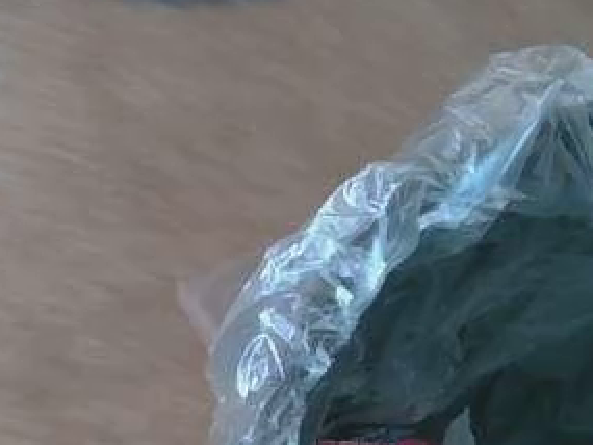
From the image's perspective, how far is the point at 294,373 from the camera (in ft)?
0.504

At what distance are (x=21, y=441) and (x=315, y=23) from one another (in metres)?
0.435

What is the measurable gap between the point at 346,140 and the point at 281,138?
0.168 ft

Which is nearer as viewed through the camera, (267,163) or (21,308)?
(21,308)

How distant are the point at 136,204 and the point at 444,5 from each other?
1.213ft

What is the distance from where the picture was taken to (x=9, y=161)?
55.1cm

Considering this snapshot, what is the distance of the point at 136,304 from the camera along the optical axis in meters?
0.513

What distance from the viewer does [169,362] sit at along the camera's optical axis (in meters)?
0.495

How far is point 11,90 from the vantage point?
23.19 inches

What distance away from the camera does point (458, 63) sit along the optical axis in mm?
739

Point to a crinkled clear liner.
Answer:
(442, 217)

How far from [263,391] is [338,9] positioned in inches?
24.54

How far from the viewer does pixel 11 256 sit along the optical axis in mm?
508

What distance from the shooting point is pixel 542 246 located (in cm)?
19.7

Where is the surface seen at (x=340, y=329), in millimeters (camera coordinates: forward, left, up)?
(158, -8, -21)

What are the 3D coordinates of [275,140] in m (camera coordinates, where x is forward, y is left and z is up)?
(0.629, 0.017, 0.060)

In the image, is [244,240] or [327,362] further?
[244,240]

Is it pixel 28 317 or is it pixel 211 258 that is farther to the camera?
pixel 211 258
